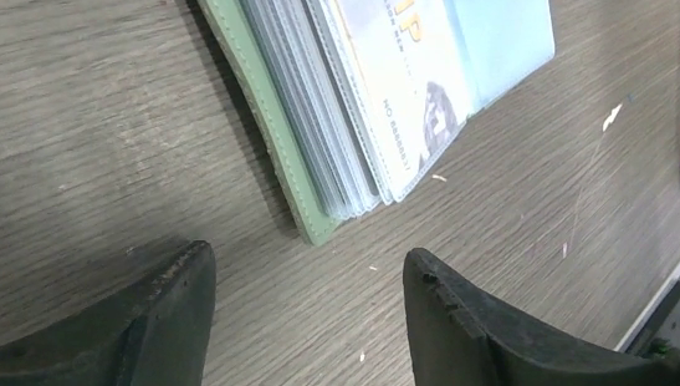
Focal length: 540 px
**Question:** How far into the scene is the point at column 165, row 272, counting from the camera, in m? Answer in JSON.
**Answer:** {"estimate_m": 0.117}

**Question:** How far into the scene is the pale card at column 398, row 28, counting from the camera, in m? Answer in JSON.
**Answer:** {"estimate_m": 0.165}

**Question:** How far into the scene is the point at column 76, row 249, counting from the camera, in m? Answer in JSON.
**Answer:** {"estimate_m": 0.126}

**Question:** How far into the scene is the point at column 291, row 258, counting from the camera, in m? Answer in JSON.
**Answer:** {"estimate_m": 0.172}

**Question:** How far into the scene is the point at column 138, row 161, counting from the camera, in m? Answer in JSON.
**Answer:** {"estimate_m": 0.135}

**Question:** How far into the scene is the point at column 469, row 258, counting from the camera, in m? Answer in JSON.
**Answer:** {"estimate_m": 0.240}

